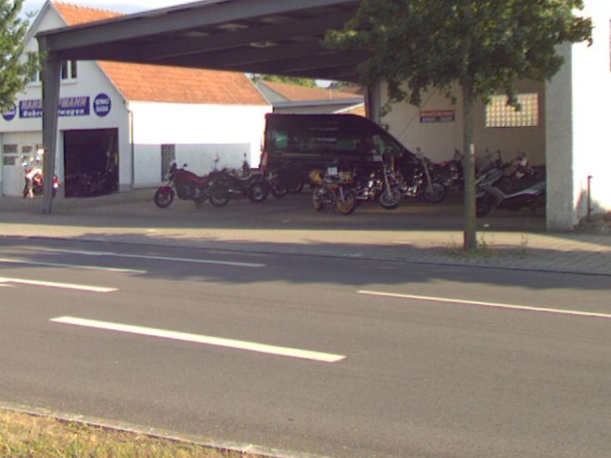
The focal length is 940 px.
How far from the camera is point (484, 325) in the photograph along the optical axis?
30.5 ft

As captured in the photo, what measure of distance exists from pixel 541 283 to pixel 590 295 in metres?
1.22

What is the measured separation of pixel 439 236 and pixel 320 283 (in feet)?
22.0

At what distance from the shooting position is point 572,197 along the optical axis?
59.8ft

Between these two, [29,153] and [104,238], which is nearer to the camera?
[104,238]

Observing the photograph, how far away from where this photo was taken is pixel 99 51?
85.5 feet

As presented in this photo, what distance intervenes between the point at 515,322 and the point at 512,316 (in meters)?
0.45

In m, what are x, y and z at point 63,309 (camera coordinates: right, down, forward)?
(-2.48, 0.82, 9.47)

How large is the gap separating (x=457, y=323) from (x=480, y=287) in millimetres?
2684

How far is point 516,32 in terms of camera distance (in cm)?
1436

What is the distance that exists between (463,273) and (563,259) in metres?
2.16

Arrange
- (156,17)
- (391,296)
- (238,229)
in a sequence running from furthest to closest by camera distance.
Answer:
(156,17), (238,229), (391,296)

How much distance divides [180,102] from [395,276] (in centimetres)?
2720

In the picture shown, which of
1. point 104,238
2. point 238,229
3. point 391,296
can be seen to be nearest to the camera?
point 391,296

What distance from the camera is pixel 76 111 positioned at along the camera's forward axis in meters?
36.7

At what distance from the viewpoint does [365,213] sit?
24.4 metres

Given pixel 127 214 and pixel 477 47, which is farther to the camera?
pixel 127 214

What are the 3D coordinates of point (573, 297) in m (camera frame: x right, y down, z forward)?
(2.86, 0.70, 11.39)

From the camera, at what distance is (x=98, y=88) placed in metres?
36.1

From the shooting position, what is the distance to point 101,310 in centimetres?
955

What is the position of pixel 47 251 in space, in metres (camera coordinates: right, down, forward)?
(-4.56, 0.41, 16.18)

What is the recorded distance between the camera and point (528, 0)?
15022 millimetres

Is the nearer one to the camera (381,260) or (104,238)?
(381,260)
